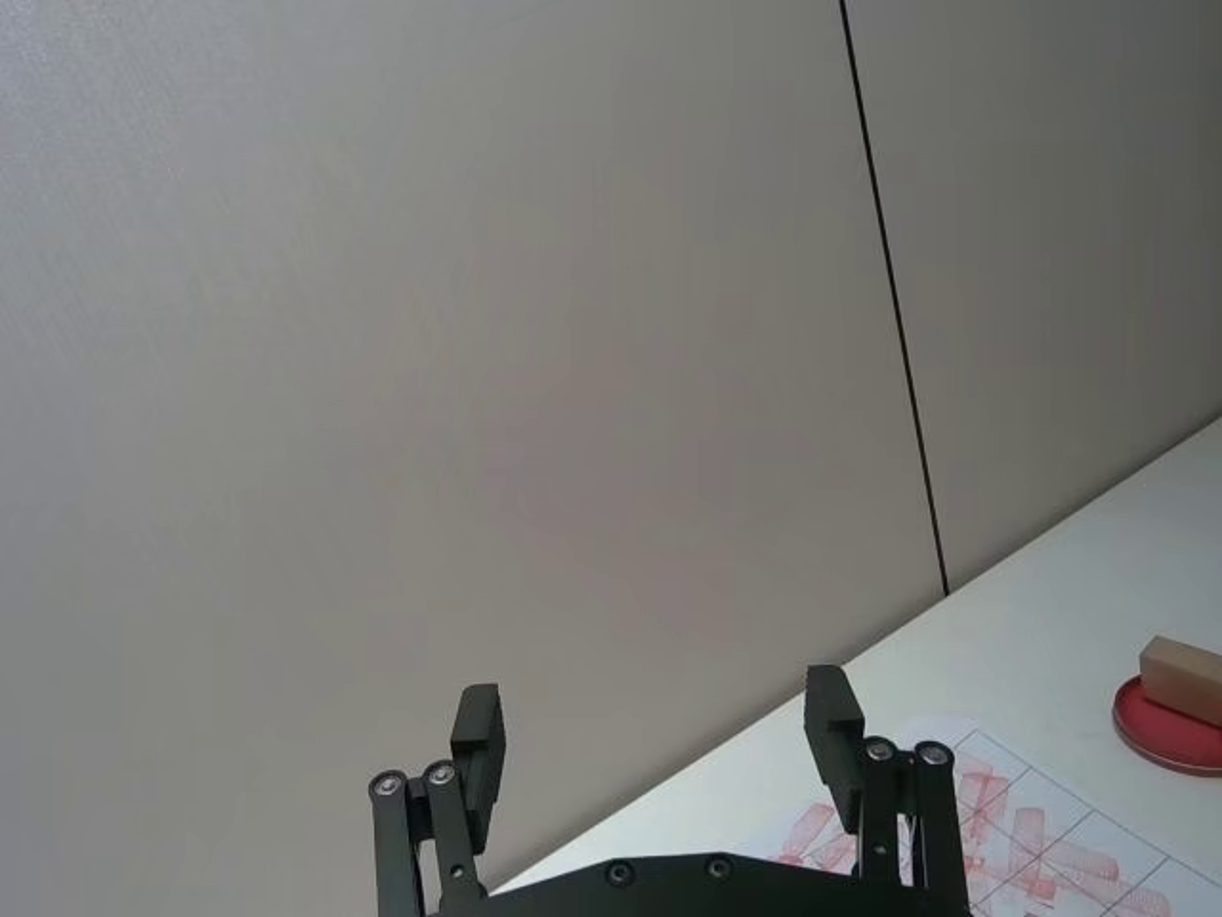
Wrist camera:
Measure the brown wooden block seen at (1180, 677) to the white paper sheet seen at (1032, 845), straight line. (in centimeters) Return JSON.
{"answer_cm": 11.4}
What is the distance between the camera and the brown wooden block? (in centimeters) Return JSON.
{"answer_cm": 37.1}
